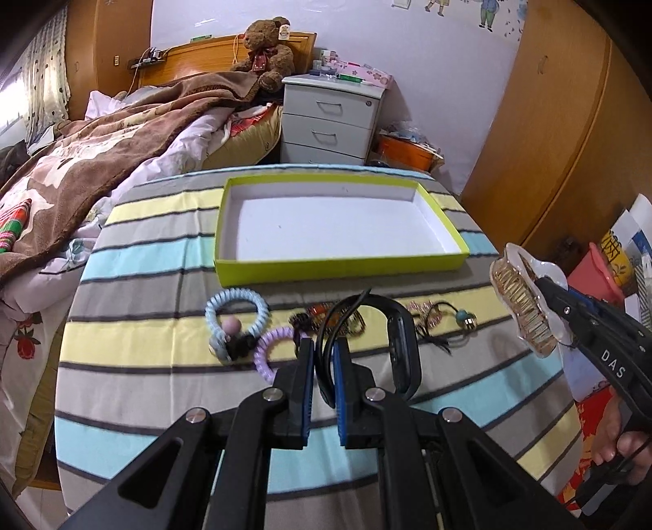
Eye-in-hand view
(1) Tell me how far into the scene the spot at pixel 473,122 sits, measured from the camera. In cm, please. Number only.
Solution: 99.4
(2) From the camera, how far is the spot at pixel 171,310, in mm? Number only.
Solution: 197
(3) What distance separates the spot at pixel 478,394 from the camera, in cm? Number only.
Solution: 18.5
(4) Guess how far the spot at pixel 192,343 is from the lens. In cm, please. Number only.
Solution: 18.3
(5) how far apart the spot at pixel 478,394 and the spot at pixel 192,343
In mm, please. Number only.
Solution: 261
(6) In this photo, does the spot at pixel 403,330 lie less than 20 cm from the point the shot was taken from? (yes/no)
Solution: Yes.
